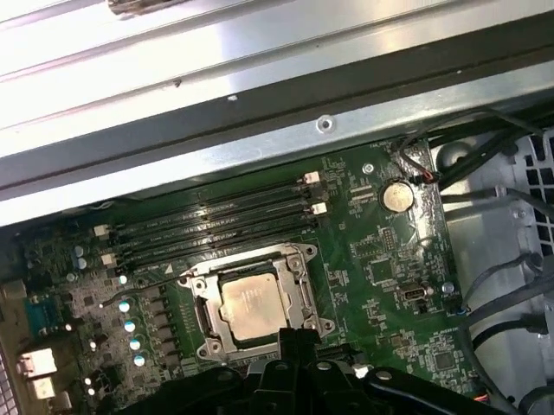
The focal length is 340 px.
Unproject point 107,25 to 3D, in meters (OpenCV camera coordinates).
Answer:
(-0.131, -0.146, 0.264)

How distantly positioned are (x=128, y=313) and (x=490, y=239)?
0.28 meters

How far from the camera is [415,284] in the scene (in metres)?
0.24

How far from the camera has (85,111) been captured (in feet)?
0.89

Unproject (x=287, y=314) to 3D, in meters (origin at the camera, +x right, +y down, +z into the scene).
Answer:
(0.009, 0.072, 0.242)

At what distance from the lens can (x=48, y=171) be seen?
95mm

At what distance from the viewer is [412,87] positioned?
0.09 metres

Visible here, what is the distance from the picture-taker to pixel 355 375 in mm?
110

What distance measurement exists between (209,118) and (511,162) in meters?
0.25

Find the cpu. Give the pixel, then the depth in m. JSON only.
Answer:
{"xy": [252, 306], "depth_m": 0.242}

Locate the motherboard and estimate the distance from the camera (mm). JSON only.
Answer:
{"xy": [372, 260], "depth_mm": 243}

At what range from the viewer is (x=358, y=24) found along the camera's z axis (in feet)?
0.83

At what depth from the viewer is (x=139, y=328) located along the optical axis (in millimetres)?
255

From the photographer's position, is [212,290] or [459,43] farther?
[212,290]

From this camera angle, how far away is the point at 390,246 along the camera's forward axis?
0.794 feet

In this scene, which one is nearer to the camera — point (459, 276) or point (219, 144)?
point (219, 144)

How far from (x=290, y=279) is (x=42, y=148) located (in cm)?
17.6

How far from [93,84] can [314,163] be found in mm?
185

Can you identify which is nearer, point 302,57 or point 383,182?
point 383,182
